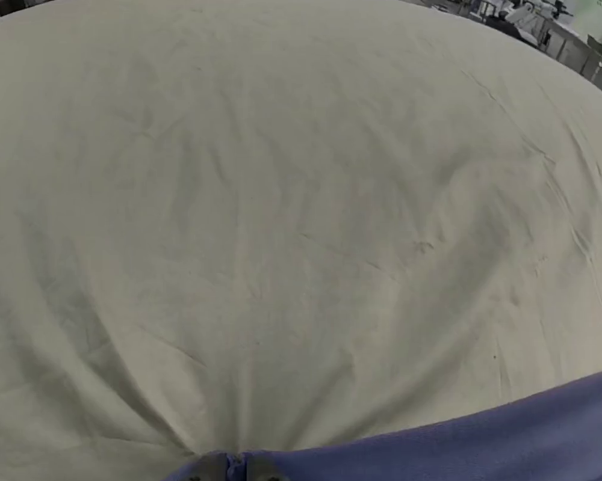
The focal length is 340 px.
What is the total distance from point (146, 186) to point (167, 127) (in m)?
0.050

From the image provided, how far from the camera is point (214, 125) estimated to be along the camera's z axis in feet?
0.598

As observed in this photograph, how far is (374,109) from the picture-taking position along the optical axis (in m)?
0.222

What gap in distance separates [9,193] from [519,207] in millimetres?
286

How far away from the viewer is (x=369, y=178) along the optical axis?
17.0 centimetres

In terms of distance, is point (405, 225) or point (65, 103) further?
point (65, 103)

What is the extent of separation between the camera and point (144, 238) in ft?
0.424

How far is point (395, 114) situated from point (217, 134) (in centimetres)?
12.0

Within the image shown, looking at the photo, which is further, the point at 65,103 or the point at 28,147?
the point at 65,103

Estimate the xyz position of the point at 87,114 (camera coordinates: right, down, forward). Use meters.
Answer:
(-0.130, -0.088, 0.183)

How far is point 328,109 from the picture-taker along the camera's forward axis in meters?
0.210

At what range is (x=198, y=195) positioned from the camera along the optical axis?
0.145m

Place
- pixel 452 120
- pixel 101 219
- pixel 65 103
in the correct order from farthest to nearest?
pixel 452 120
pixel 65 103
pixel 101 219

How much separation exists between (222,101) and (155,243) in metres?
0.115

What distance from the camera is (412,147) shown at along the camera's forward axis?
19.9 centimetres

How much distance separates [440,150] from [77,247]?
0.206 metres

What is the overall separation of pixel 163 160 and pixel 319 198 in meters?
0.078

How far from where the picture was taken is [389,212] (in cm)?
16.1

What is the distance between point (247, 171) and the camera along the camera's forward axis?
0.522ft

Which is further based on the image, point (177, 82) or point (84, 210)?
point (177, 82)

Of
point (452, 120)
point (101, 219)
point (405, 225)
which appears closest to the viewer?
point (101, 219)

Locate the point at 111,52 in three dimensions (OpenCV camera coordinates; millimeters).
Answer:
(-157, -181, 252)

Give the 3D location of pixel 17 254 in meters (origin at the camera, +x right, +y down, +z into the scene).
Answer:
(-0.120, 0.000, 0.112)
